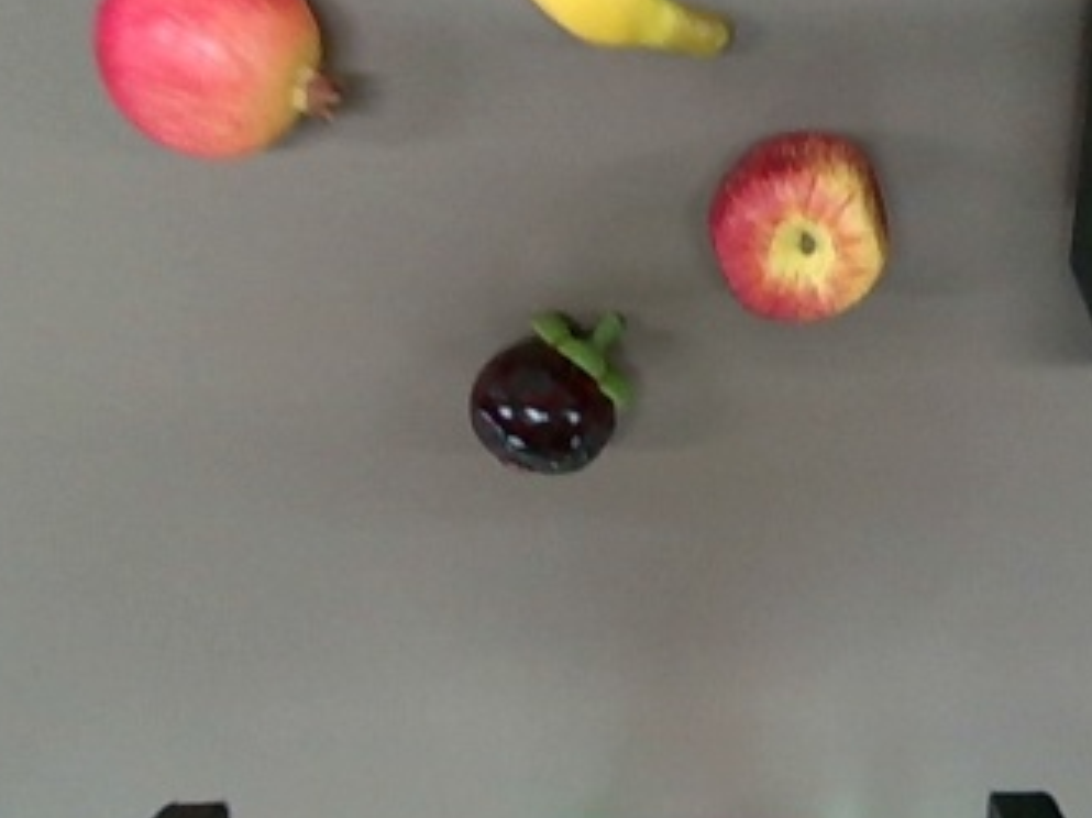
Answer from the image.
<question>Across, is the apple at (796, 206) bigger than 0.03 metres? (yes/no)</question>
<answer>yes</answer>
